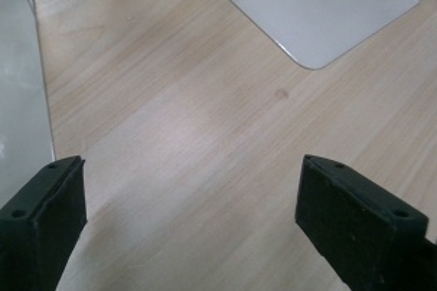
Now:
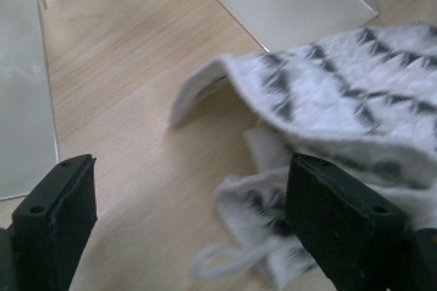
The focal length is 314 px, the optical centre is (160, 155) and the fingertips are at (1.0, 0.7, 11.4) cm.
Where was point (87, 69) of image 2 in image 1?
[88, 87]
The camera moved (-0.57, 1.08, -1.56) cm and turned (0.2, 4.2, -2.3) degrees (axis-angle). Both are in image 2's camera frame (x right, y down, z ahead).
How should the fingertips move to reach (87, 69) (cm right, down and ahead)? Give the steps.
Same point in image 1: (88, 87)
Lens distortion: small
With the camera's turn undone = (88, 87) rotated by (-0.2, -4.2, 2.3) degrees = (66, 83)
Shift in x = 66 - 87 = -21 px
Pixels from centre = 66 - 160 = -94 px
Depth = (focal length · move right - pixels from centre · move ahead) / shift = (314 · (-0.57) - (-94) · (-1.56)) / (-21) = (-178.98 - 146.64) / (-21) = -325.62 / (-21) = 15.5 cm
Right of the camera = (x - centre x) · depth / focal length = (87 - 160) · 15.5 / 314 = -3.6 cm
Down from the camera = (y - centre y) · depth / focal length = (69 - 155) · 15.5 / 314 = -4.2 cm
Offset = (right, down, depth) - fingertips = (-3.6, -4.2, 15.5) - (1.0, 0.7, 11.4) = (-4.6, -4.9, 4.1) cm
Is that point where the fingertips would close? no
